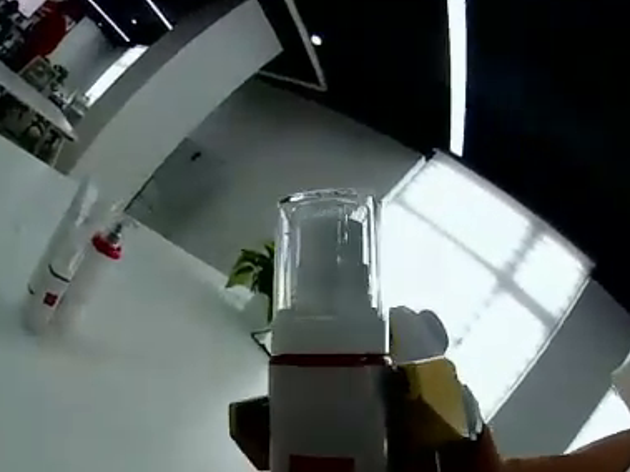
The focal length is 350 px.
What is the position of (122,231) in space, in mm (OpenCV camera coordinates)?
(-232, -16, 381)

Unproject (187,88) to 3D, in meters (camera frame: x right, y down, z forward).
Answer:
(-1.029, -1.256, 2.587)

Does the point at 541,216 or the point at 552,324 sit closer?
the point at 552,324

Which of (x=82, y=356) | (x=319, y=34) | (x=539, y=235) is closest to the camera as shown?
(x=82, y=356)

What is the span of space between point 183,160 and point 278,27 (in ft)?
5.55

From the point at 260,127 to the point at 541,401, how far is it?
3507mm

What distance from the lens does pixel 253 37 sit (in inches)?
106.75

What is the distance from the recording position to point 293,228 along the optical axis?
0.09 metres

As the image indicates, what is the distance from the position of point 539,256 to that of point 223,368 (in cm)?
262.4

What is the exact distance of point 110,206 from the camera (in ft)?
1.18

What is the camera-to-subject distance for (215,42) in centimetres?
249.7

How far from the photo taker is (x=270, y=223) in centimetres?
299.7

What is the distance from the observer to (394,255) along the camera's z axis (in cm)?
268.2

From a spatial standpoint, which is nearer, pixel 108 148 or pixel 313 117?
pixel 108 148

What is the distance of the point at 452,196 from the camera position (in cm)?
277.4

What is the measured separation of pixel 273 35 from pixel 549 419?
151.82 inches

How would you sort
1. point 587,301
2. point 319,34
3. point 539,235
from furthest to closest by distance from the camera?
1. point 319,34
2. point 539,235
3. point 587,301

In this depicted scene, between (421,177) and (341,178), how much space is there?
68.5 centimetres

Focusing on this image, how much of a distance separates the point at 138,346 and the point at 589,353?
112.87 inches

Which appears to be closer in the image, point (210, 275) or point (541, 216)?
point (210, 275)

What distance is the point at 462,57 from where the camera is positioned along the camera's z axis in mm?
1735

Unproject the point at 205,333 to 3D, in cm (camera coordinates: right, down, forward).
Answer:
(-26.0, 21.9, 77.3)

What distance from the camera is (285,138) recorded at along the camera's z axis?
11.030 ft
